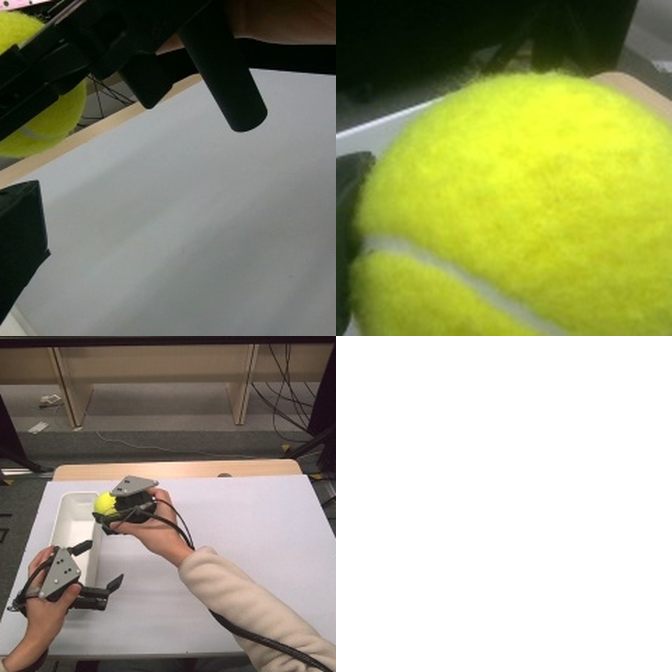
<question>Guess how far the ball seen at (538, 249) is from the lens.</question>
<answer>About 6 centimetres.</answer>
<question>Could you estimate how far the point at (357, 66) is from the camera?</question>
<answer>About 125 centimetres.</answer>
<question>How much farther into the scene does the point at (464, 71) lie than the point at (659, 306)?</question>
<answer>About 158 centimetres.</answer>
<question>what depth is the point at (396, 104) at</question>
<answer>About 146 centimetres.</answer>
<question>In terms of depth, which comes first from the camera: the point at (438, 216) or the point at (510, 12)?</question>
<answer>The point at (438, 216).</answer>
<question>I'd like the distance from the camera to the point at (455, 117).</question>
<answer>About 7 centimetres.</answer>
